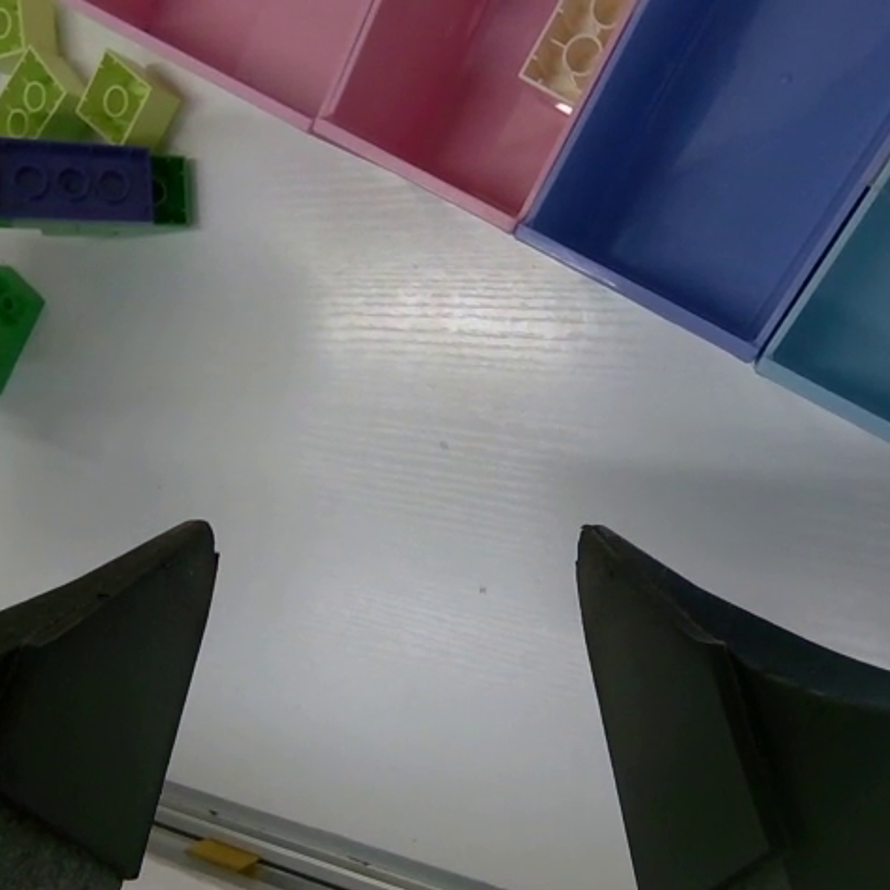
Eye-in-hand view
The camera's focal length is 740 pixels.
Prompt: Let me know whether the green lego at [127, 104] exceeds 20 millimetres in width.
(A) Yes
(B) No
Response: A

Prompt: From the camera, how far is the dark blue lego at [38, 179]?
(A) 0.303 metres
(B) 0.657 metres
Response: A

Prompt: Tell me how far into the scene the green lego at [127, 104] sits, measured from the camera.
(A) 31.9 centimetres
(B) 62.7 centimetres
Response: A

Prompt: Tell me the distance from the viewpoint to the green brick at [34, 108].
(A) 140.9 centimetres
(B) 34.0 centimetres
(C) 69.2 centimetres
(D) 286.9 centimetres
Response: B

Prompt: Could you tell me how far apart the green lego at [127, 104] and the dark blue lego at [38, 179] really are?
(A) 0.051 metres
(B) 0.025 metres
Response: A

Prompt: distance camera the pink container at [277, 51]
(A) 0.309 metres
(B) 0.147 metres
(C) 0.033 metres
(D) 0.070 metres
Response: A

